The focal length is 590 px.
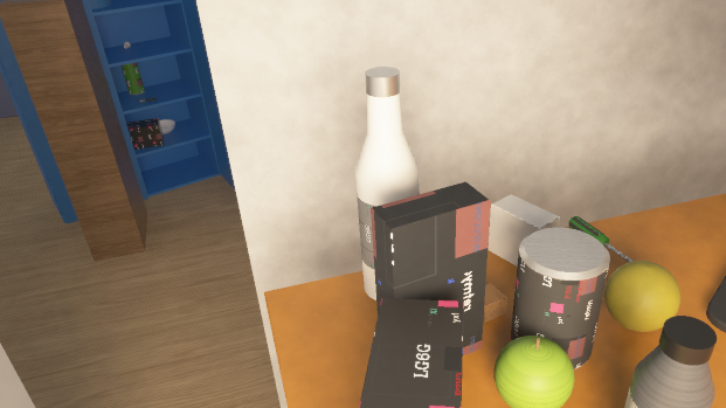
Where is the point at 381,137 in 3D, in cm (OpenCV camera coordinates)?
(1.7, -5.8, 52.9)

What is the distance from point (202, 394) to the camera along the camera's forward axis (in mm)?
1360

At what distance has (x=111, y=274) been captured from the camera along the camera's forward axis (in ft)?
5.89

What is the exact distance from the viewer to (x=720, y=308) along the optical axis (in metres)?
0.55

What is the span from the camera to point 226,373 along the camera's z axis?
141.2 cm

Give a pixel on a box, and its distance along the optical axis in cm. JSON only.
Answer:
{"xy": [516, 226], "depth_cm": 62.3}

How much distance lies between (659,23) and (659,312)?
0.69m

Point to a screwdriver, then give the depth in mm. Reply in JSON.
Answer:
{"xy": [593, 230], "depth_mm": 667}

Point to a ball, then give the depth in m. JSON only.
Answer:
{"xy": [642, 296], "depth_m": 0.507}

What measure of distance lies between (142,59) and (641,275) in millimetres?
1849

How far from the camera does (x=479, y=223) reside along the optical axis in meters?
0.47

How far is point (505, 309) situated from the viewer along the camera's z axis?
57.5 centimetres

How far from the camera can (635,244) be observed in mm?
664

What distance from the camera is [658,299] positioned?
50.3 centimetres

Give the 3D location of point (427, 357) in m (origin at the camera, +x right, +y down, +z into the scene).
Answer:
(0.045, 0.106, 0.403)
